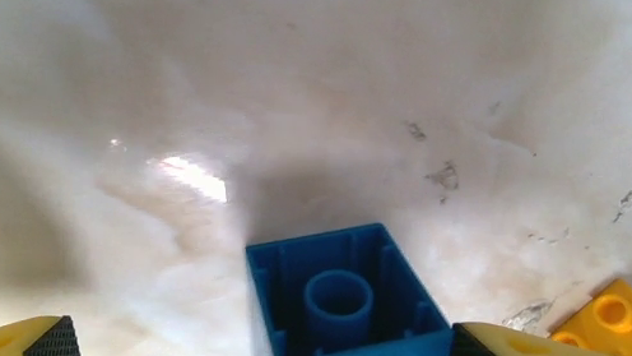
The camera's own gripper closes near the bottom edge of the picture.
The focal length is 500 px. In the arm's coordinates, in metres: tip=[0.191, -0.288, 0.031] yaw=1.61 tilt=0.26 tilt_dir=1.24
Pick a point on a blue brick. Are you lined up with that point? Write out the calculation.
Blue brick: at (352, 354)
Going straight down, the gripper lands at: (262, 344)
Error right in the picture ≈ 0.013 m
Error up in the picture ≈ 0.005 m
Picture right, in the arm's axes = (cos(yaw), sin(yaw)) = (cos(1.61), sin(1.61)) = (-0.039, 0.999)
Picture up, in the arm's axes = (-sin(yaw), cos(yaw)) = (-0.999, -0.039)
Move = error right × picture right + error up × picture up = 0.013 × (-0.039, 0.999) + 0.005 × (-0.999, -0.039) = (-0.006, 0.013) m
Target = tip + move = (0.191, -0.288) + (-0.006, 0.013) = (0.185, -0.275) m
Distance to move = √((-0.006)² + 0.013²) = 0.014 m
Lined up (within 0.02 m)? 0.014 < 0.02, so yes
